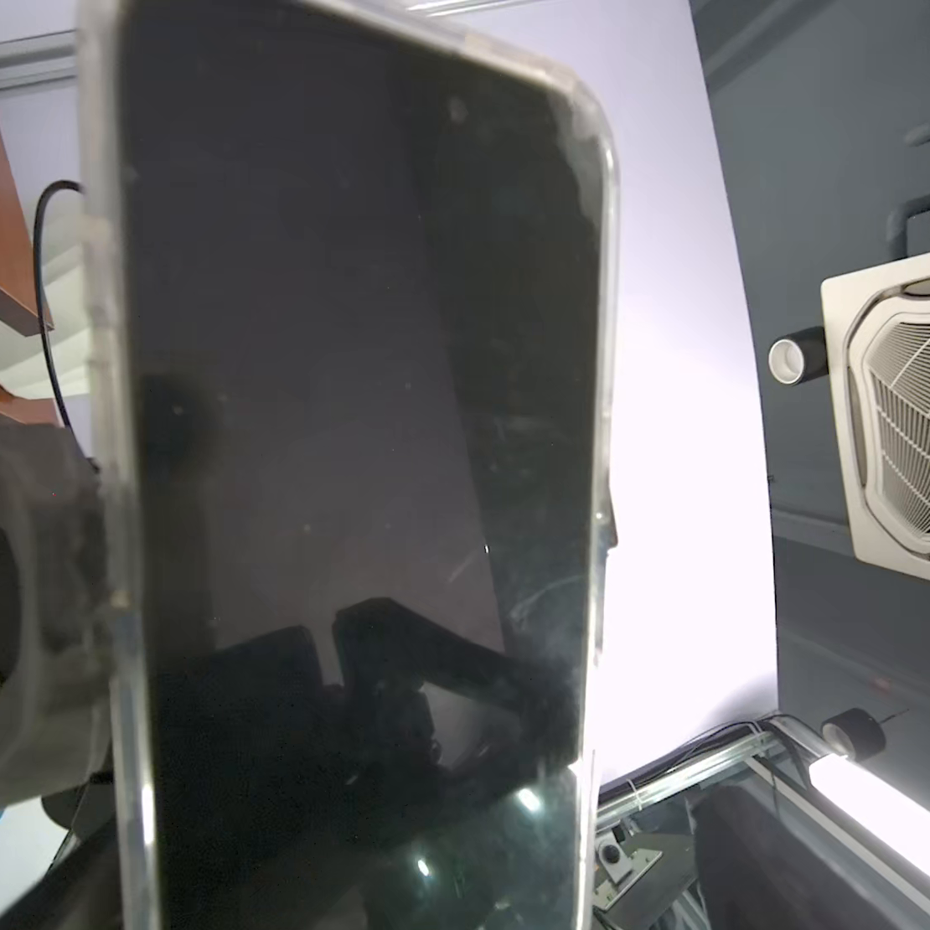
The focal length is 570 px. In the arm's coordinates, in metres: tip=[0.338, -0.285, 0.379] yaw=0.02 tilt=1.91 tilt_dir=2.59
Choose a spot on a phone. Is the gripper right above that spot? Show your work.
Phone: at (357, 436)
Where the gripper would land: (453, 814)
Offset right in the image ≈ -0.041 m
Offset up in the image ≈ -0.046 m (measured in the arm's xy plane; from this camera angle, the point appears above the landing spot)
Image right, in the arm's axes = (cos(yaw), sin(yaw)) = (cos(0.02), sin(0.02)) = (1.000, 0.020)
Image up, in the arm's axes = (-sin(yaw), cos(yaw)) = (-0.020, 1.000)
Move = offset right × image right + offset up × image up = -0.041 × (1.000, 0.020) + (-0.046) × (-0.020, 1.000) = (-0.040, -0.047) m
Target = tip + move = (0.338, -0.285) + (-0.040, -0.047) = (0.298, -0.332) m
Distance to move = √((-0.040)² + (-0.047)²) = 0.062 m
Lined up (within 0.02 m)? 0.062 ≥ 0.02, so no
